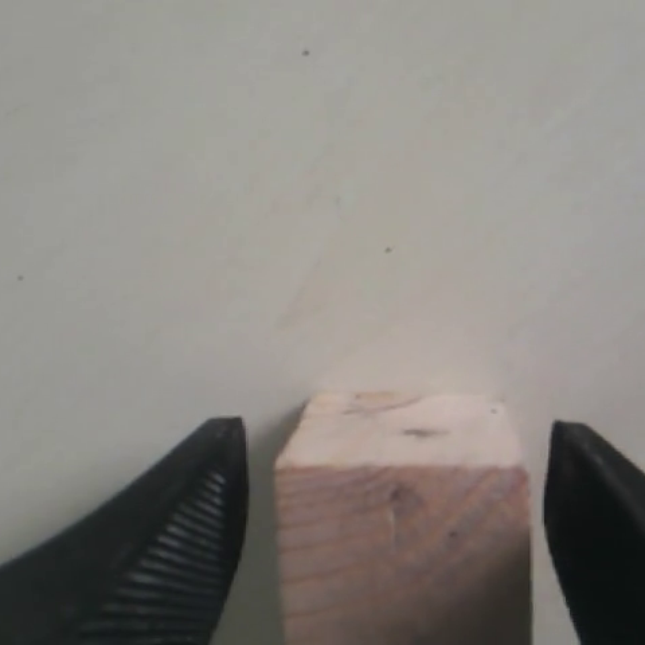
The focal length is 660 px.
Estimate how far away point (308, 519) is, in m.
0.099
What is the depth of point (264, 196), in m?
0.135
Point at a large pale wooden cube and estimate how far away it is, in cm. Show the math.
Position in the image: (403, 509)
Opposite edges: (278, 519), (528, 519)
Span in the image = 528 - 278 = 250 px
Actual span ≈ 3.7 cm
Distance = focal length * actual span / span in the image = 660 * 3.7 / 250 = 9.8 cm
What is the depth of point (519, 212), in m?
0.133
